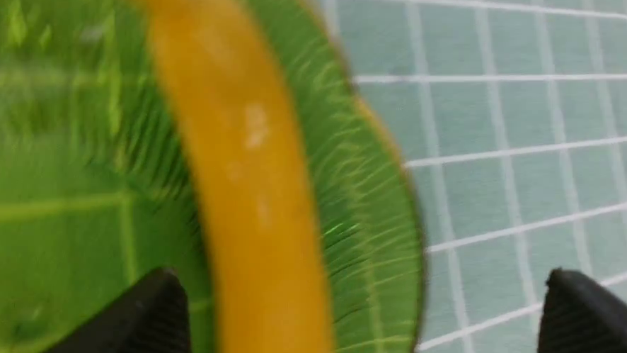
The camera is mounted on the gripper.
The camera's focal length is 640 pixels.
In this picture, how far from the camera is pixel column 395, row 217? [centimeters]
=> About 28.6 centimeters.
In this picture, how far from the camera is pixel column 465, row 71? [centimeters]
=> About 35.6 centimeters.
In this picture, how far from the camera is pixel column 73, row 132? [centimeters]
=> About 22.7 centimeters.
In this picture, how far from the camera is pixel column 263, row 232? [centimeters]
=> About 22.3 centimeters.
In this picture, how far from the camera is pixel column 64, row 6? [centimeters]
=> About 21.9 centimeters.
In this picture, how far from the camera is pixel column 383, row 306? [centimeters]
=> About 27.5 centimeters.
